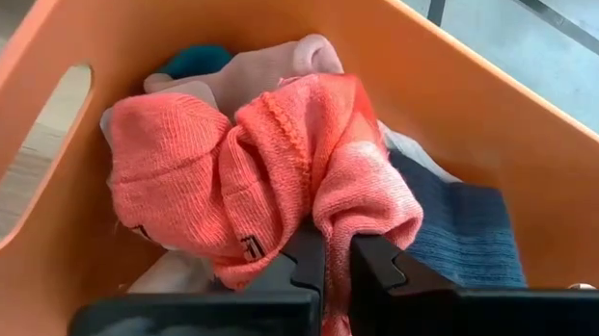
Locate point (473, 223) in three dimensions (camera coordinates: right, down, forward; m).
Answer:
(0.080, 0.026, 0.142)

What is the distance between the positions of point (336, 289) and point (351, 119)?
5.2 centimetres

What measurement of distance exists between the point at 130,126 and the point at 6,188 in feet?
0.18

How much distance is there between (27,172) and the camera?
4.46 inches

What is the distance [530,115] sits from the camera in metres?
0.11

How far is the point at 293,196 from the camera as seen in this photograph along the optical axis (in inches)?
3.75

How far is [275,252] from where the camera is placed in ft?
0.31

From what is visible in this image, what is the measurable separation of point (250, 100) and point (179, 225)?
0.162 feet

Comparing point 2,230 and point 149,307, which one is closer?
point 149,307

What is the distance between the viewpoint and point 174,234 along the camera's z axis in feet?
0.32

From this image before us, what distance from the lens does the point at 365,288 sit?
0.230 ft

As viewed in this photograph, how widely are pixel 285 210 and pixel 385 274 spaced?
39 mm

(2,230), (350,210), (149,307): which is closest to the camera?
(149,307)

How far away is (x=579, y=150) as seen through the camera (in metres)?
0.12

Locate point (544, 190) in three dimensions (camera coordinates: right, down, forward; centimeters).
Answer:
(11.1, 1.0, 13.8)

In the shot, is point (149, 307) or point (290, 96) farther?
point (290, 96)

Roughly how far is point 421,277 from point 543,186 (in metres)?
0.12

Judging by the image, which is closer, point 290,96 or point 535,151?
point 290,96

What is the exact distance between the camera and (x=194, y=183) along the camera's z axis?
0.10 metres

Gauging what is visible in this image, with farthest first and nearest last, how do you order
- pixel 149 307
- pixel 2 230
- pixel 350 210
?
1. pixel 2 230
2. pixel 350 210
3. pixel 149 307

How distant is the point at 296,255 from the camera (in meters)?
0.07

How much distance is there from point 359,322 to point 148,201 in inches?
2.81

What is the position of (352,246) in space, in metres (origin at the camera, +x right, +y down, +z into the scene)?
(0.014, 0.020, 0.079)
